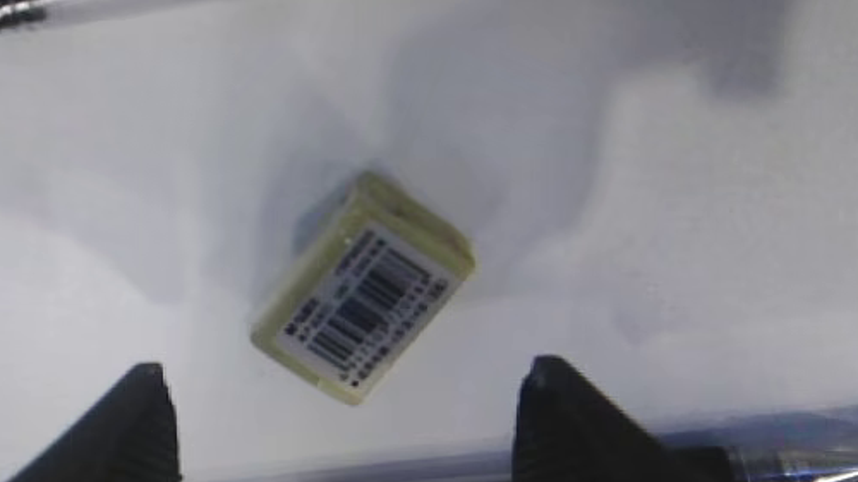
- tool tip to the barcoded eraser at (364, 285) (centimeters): 1.6
